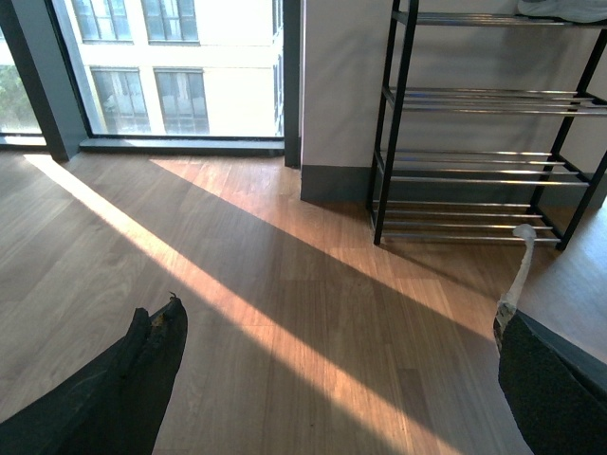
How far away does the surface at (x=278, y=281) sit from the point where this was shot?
I'd say 85.3 cm.
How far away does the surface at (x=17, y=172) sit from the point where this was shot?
I'd say 137.9 cm.
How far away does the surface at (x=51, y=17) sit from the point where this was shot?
I'd say 132.6 cm.
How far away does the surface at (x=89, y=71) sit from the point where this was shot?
I'd say 148.7 cm.
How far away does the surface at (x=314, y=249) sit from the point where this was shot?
I'd say 95.6 cm.
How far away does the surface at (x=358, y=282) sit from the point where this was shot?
I'd say 85.1 cm.
